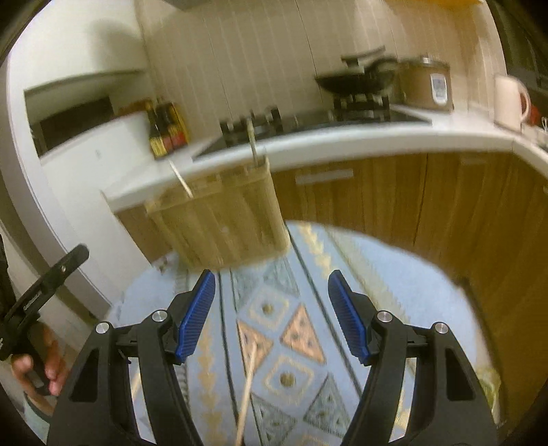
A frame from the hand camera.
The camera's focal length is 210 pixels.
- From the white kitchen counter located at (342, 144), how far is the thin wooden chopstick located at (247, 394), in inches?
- 19.2 inches
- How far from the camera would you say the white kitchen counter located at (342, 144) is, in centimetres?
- I'd say 43.6 centimetres.
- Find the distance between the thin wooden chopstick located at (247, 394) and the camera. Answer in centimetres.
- Approximately 17.6 centimetres.
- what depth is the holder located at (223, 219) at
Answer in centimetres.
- Looks like 28.4 centimetres.
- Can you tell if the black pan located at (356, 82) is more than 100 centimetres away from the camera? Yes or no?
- No
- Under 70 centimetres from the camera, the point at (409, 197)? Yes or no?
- Yes
